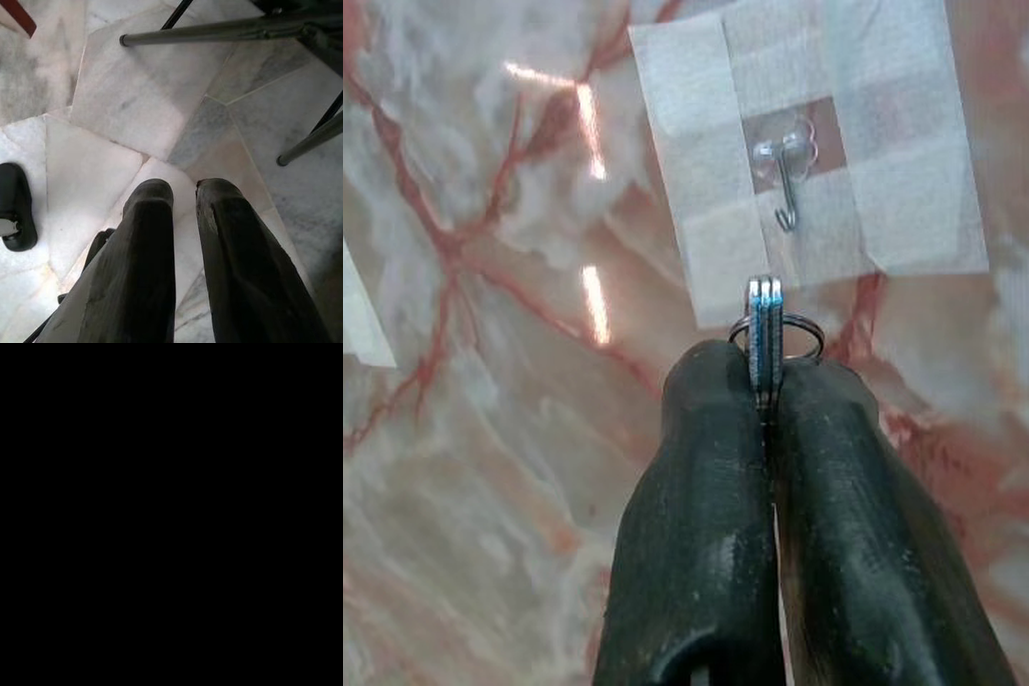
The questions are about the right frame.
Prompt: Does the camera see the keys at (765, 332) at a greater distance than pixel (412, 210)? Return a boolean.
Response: false

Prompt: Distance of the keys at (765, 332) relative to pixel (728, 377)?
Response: 0.010 meters

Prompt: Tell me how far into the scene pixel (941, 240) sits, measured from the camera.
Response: 0.171 meters

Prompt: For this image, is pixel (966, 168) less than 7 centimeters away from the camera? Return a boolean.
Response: false

